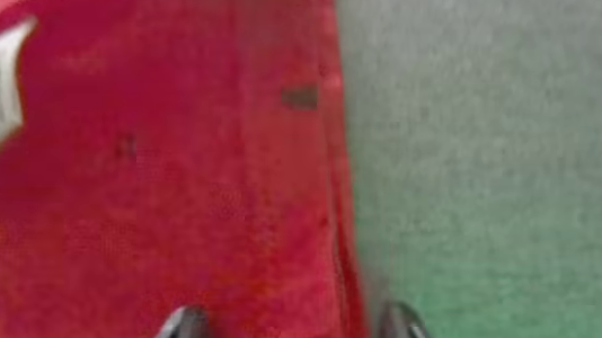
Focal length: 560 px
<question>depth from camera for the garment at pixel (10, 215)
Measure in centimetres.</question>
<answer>Depth: 12.2cm.</answer>
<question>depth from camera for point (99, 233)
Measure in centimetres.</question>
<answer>Depth: 11.8cm.</answer>
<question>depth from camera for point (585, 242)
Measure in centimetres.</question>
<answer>Depth: 11.0cm.</answer>
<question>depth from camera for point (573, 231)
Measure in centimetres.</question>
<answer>Depth: 11.1cm.</answer>
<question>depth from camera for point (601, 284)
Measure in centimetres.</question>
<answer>Depth: 10.5cm.</answer>
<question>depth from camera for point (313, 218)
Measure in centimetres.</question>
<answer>Depth: 10.9cm.</answer>
